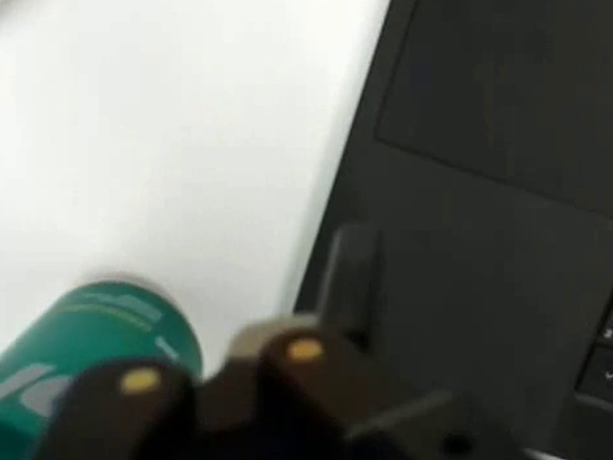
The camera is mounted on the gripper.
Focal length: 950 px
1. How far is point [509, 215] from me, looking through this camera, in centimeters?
approximately 33.0 centimeters
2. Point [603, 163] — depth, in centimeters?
approximately 31.8 centimeters
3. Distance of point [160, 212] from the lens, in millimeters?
approximately 357 millimeters
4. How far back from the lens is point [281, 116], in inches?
approximately 13.2 inches
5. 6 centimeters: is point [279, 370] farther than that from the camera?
yes
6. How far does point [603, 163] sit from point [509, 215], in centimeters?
approximately 3.7 centimeters
